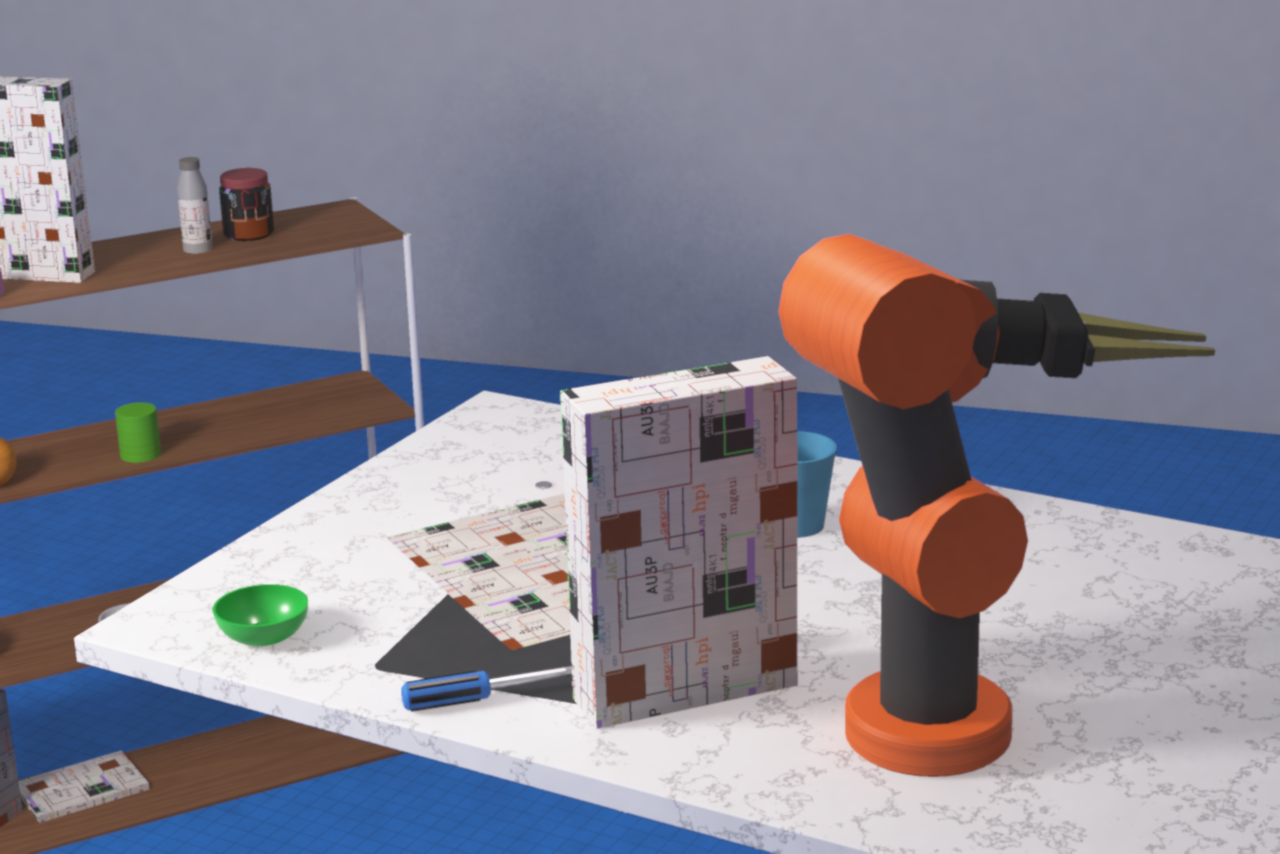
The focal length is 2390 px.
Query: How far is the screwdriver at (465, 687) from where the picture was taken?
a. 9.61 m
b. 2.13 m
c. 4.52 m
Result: b
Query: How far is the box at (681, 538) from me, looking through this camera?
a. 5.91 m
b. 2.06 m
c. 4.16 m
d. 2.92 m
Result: b
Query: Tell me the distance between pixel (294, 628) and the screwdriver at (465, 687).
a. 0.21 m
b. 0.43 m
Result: a
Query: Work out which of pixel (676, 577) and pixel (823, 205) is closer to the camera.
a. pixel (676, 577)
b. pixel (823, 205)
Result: a
